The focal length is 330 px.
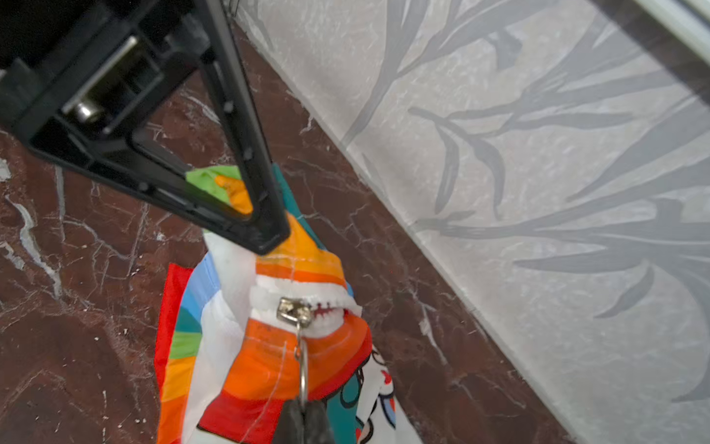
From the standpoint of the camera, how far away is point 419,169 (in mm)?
600

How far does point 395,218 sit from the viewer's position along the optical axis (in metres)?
0.611

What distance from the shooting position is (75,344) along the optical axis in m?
0.279

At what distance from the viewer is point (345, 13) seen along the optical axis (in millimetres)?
571

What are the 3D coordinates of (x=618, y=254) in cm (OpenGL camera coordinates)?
(32.7, -4.0, -48.7)

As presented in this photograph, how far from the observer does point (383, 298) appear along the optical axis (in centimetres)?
50.8

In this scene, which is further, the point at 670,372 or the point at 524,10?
the point at 670,372

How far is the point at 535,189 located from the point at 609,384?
290 millimetres

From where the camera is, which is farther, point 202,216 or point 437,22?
point 437,22

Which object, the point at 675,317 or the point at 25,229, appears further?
the point at 675,317

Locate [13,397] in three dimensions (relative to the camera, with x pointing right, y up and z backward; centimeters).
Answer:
(-29.4, -14.2, -23.9)

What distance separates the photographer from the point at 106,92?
85 millimetres

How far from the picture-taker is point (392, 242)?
57.6cm

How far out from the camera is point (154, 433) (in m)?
0.283

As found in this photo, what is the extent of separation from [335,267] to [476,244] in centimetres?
49.7

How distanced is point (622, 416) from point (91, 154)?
2.342 ft

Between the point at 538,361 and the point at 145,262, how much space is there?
61.3 cm
